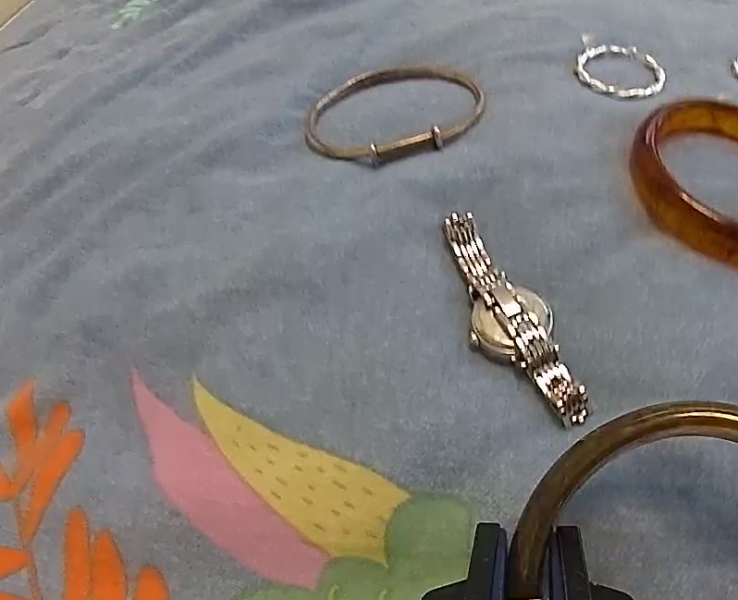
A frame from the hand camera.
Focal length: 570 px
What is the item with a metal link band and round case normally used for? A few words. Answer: Telling the time
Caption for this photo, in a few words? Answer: Gripper holding a bangle among jewelry
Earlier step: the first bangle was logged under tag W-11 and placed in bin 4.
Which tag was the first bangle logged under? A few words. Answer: Tag W-11
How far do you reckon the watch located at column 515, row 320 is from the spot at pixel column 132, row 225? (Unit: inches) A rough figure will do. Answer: 6 inches
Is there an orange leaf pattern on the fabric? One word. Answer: Yes
